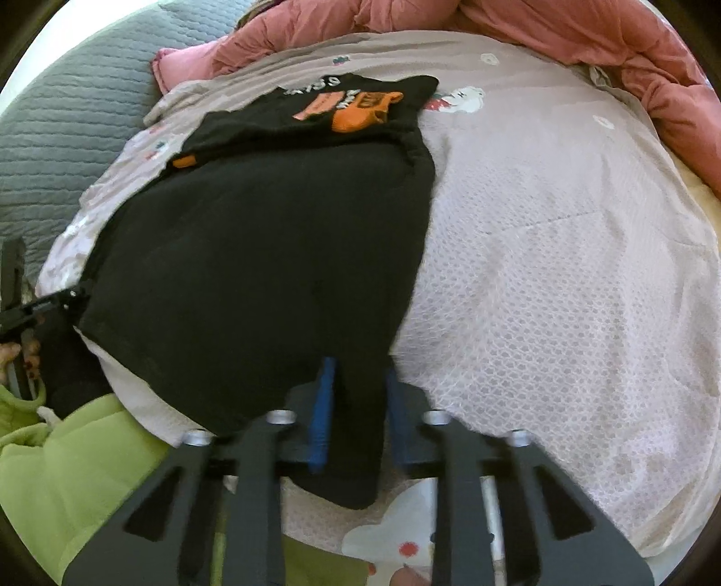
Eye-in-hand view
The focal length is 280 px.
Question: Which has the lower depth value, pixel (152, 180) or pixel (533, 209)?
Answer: Pixel (533, 209) is closest.

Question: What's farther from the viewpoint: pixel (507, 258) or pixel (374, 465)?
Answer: Pixel (507, 258) lies farther out.

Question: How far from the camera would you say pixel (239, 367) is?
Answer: Roughly 13.2 cm.

